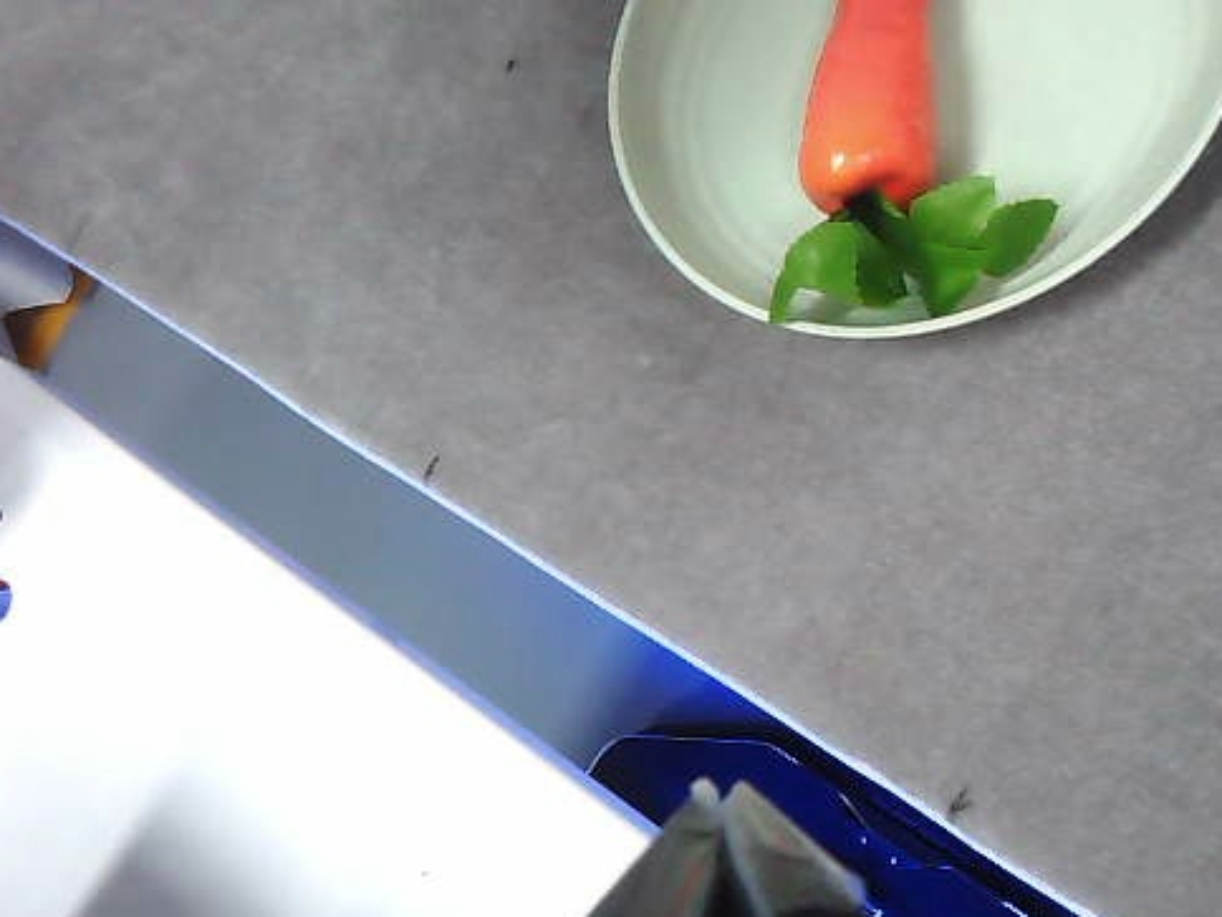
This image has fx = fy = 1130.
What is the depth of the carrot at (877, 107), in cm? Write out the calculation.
Actual span ≈ 3.7 cm
Endpoints: (809, 107), (932, 107)
Apparent span = 932 - 809 = 123 px
Depth = focal length × actual span / apparent span = 1130 × 3.7 / 123 = 34.0 cm
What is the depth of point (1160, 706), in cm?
31.4
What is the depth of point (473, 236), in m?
0.42
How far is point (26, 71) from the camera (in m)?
0.53
